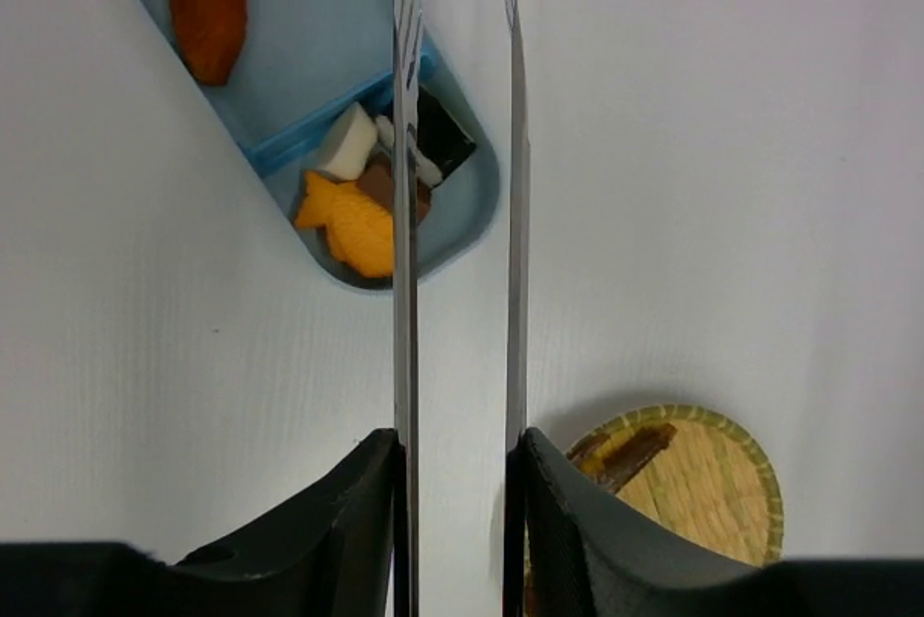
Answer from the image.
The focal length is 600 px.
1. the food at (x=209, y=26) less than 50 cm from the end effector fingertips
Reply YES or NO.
YES
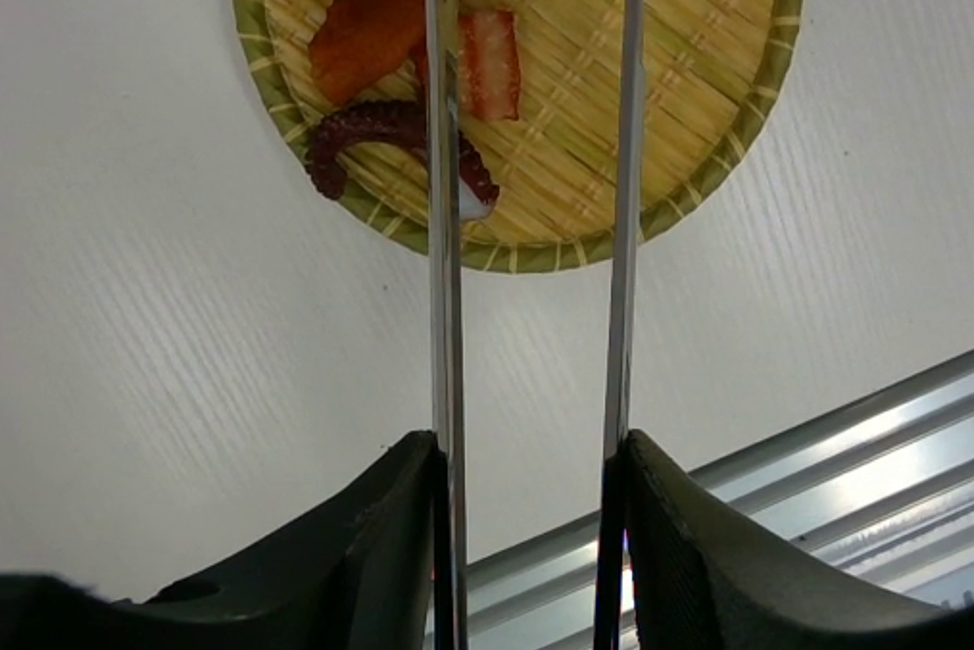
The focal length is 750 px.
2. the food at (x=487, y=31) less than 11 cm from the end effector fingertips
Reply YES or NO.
NO
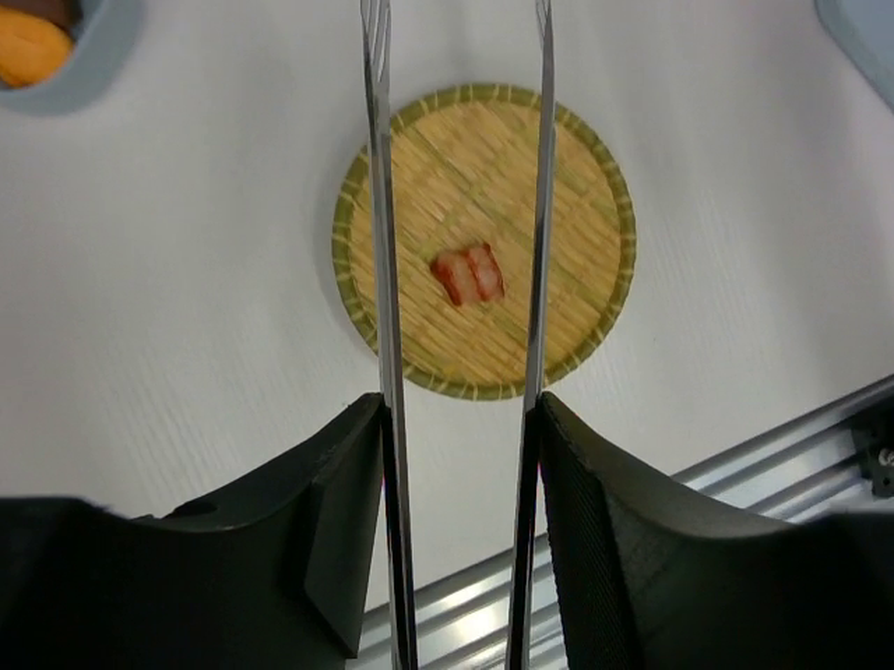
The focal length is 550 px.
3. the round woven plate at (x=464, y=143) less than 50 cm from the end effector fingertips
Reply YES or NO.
YES
